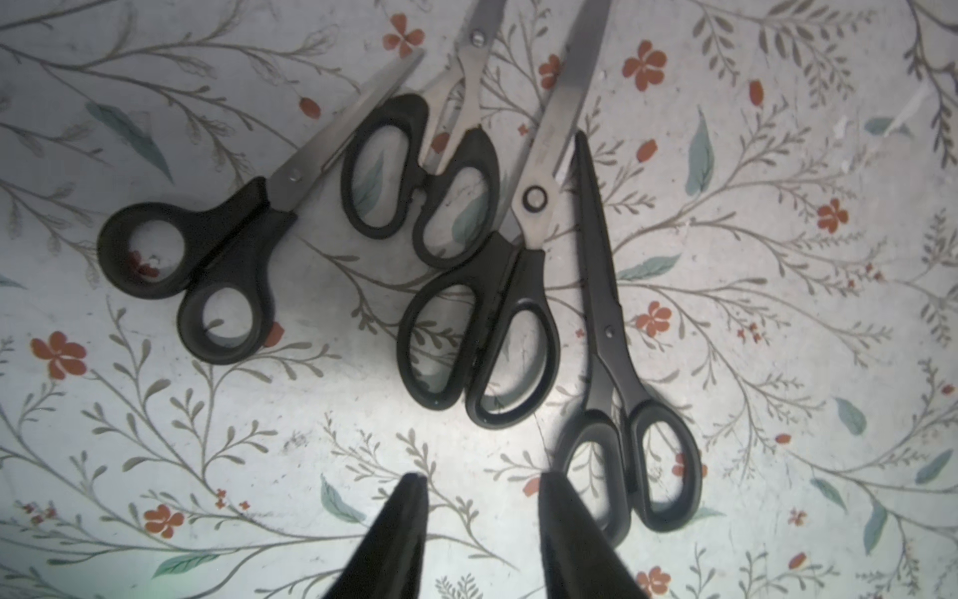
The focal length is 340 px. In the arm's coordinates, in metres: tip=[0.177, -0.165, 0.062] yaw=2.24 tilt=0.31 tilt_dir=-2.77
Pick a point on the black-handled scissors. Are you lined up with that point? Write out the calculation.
Black-handled scissors: at (231, 235)
Going straight down, the gripper lands at: (468, 409)
Error right in the image ≈ -0.088 m
Error up in the image ≈ 0.067 m
Image right, in the arm's axes = (cos(yaw), sin(yaw)) = (cos(2.24), sin(2.24)) = (-0.620, 0.784)
Image up, in the arm's axes = (-sin(yaw), cos(yaw)) = (-0.784, -0.620)
Move = error right × image right + error up × image up = -0.088 × (-0.620, 0.784) + 0.067 × (-0.784, -0.620) = (0.002, -0.111) m
Target = tip + move = (0.177, -0.165) + (0.002, -0.111) = (0.179, -0.276) m
Length of the move = √(0.002² + (-0.111)²) = 0.111 m
Lined up (within 0.02 m)? 0.111 ≥ 0.02, so no
